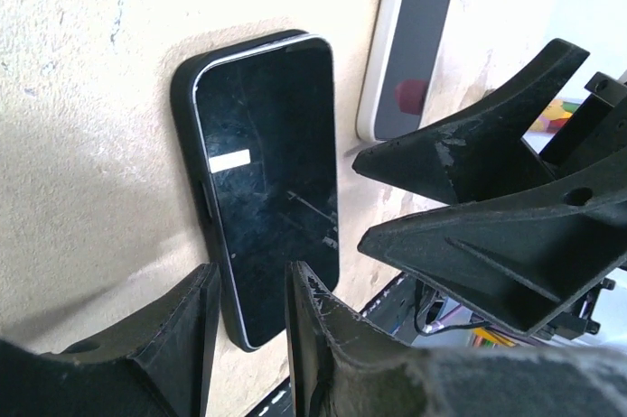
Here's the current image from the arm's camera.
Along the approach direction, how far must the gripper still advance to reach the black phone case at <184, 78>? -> 3.8 cm
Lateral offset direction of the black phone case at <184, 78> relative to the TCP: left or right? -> left
